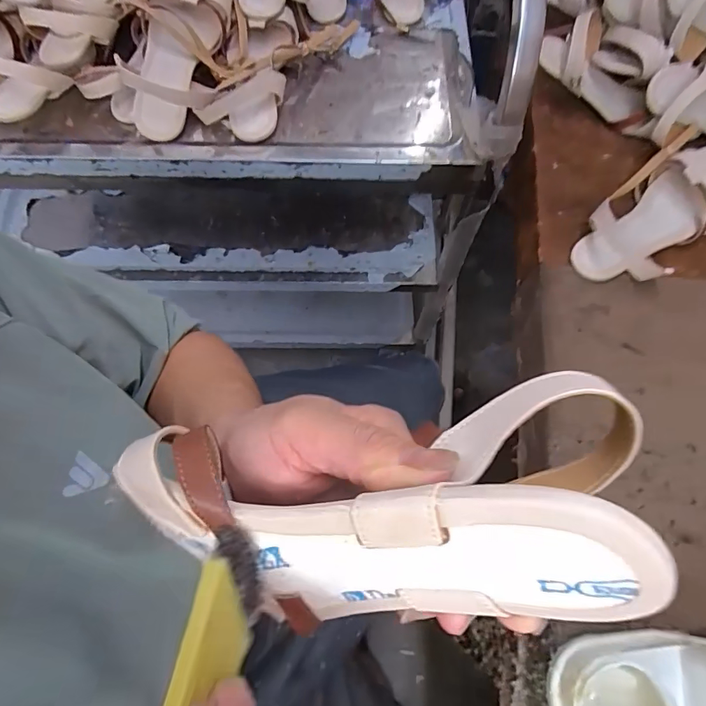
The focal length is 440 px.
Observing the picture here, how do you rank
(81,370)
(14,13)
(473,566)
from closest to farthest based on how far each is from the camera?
1. (473,566)
2. (81,370)
3. (14,13)

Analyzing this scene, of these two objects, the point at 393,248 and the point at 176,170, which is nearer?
the point at 176,170

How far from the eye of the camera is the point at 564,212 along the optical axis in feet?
1.74

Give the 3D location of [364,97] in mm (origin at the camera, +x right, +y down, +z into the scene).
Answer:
(15, -319, 552)

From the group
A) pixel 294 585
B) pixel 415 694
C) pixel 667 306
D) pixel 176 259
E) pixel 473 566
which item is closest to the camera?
pixel 473 566

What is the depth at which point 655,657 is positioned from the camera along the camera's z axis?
1.107 ft

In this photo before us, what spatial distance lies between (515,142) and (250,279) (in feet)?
1.54

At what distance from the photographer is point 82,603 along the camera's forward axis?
0.766 feet

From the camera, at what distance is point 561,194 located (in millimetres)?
541

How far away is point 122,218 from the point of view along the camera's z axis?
0.82 m

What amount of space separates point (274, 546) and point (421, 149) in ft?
1.58

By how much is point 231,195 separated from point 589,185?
2.020ft

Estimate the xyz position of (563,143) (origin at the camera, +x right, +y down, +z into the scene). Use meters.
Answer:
(0.268, -0.267, 0.563)

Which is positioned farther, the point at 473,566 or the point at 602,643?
the point at 602,643

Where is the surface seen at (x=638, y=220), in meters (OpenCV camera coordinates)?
(0.329, -0.152, 0.510)

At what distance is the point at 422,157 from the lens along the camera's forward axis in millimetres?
509

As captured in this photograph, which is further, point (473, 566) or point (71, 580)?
point (71, 580)

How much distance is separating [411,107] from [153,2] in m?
0.32

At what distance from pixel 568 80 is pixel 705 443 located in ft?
1.45

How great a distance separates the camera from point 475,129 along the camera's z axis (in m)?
0.51

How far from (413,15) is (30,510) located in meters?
0.68

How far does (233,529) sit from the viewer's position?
15.8cm

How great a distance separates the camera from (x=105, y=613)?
245 mm
